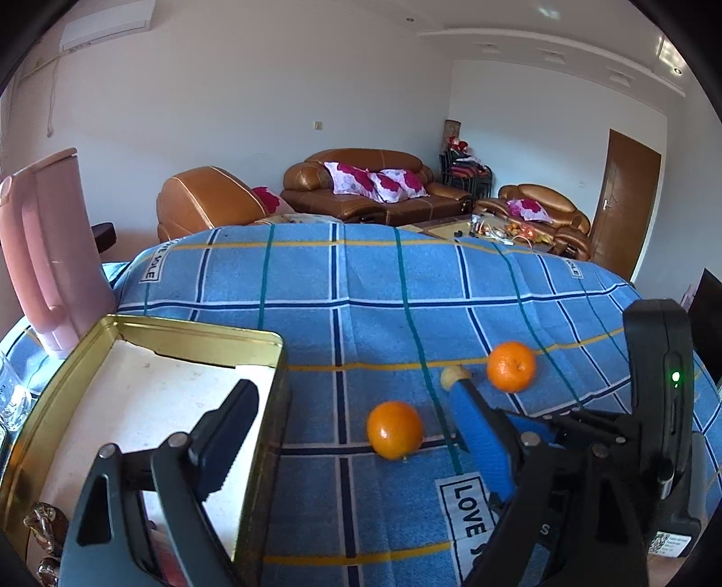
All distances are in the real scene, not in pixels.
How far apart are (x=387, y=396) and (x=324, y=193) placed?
2216 mm

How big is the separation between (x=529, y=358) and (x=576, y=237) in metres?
3.322

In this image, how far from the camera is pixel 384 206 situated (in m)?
2.229

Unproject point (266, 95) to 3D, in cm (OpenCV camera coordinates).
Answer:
(-76.8, -191.0, 183.0)

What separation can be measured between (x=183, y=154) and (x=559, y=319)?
8.135 ft

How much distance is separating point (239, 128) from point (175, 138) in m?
0.572

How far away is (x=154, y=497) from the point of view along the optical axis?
112 millimetres

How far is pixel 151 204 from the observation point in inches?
65.89

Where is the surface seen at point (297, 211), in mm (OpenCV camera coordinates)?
(-469, -821, 2211)

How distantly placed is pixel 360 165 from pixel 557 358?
2.776m

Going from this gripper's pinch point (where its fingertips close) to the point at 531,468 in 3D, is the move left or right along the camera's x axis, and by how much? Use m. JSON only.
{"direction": "right", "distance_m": 0.052}

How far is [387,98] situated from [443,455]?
3667mm

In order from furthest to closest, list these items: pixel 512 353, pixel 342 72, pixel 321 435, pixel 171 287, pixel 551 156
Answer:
pixel 551 156 > pixel 342 72 > pixel 171 287 > pixel 512 353 > pixel 321 435

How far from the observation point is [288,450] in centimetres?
16.9

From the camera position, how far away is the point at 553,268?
1.103ft

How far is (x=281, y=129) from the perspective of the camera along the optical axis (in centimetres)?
212.0

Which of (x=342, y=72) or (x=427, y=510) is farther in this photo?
(x=342, y=72)

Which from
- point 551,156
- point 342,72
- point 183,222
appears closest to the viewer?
point 183,222

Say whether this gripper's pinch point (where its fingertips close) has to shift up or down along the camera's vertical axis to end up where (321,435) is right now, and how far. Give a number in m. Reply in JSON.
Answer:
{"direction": "down", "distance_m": 0.055}

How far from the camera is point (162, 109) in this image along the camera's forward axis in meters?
1.313

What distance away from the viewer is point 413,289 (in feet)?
0.996

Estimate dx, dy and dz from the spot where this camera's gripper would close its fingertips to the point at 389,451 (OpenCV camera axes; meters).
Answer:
(0.023, 0.055, 0.025)

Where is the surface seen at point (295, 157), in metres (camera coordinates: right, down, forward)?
(-0.563, -1.482, 2.371)

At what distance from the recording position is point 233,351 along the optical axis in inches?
8.07

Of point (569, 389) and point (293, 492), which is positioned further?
point (569, 389)

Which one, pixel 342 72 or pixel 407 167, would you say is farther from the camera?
pixel 407 167

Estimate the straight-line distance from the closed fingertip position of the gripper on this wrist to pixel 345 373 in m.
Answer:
0.103
